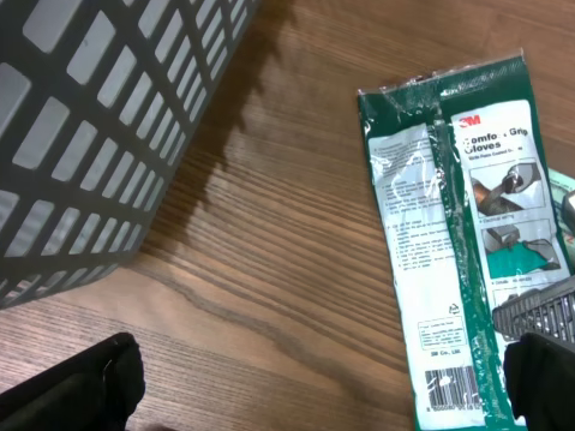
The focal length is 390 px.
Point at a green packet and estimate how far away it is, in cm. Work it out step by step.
Location: (453, 142)
Edges: (391, 265), (559, 233)
Apparent size = √((559 - 391)² + (265 - 233)²) = 171 px
True size ≈ 13.4 cm
Distance from the camera = focal length · true size / apparent size = 390 · 13.4 / 171 = 30.6 cm
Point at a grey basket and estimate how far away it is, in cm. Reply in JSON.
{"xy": [82, 76], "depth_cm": 14.9}
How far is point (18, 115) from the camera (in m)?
0.127
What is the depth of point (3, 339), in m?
0.299
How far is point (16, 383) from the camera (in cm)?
29.5
